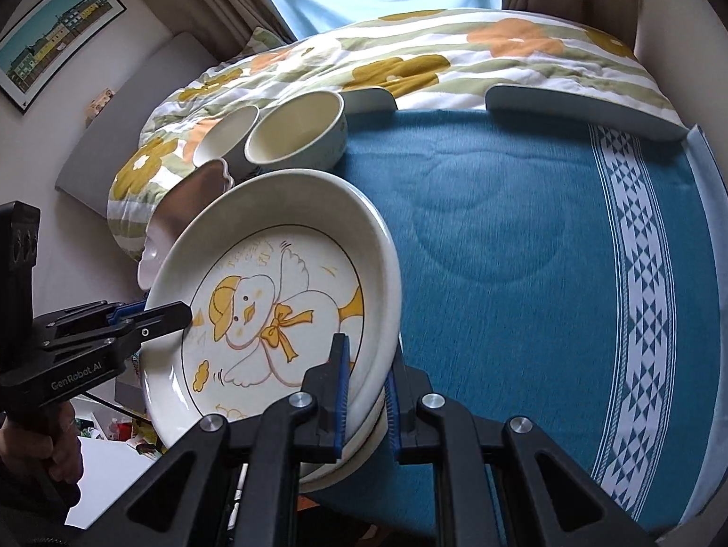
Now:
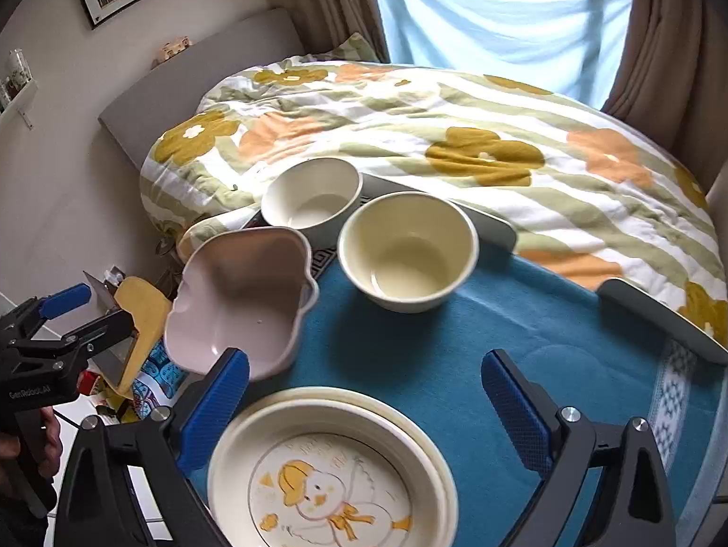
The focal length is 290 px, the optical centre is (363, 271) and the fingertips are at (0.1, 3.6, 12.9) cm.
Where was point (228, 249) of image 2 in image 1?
[176, 201]
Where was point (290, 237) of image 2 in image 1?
[213, 165]
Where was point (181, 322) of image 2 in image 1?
[151, 267]
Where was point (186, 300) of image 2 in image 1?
[152, 249]
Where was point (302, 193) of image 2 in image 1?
[224, 148]
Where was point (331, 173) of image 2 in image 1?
[240, 122]
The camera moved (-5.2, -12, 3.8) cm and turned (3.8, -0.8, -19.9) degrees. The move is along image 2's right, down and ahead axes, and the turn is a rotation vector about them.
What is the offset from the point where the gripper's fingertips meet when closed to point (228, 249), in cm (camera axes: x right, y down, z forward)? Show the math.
Match in image 1: (176, 201)
Lens distortion: too large to triangulate
Depth ≈ 28.2 cm
Right of the camera ≈ -14.2 cm
Down from the camera ≈ -2.3 cm
Offset = (right, down, depth) − fingertips = (-14.2, -2.3, 28.2) − (0.1, 3.6, 12.9) = (-14.3, -5.9, 15.3) cm
Between the fingers? no
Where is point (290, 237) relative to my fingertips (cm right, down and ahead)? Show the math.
Match in image 1: (213, 165)
Lens distortion: too large to triangulate
Depth ≈ 25.9 cm
Right of the camera = (x − centre x) × depth / focal length = (290 − 363) × 25.9 / 290 = -6.5 cm
Down from the camera = (y − centre y) × depth / focal length = (237 − 271) × 25.9 / 290 = -3.0 cm
Offset = (right, down, depth) − fingertips = (-6.5, -3.0, 25.9) − (0.1, 3.6, 12.9) = (-6.6, -6.6, 13.0) cm
Between the fingers? no
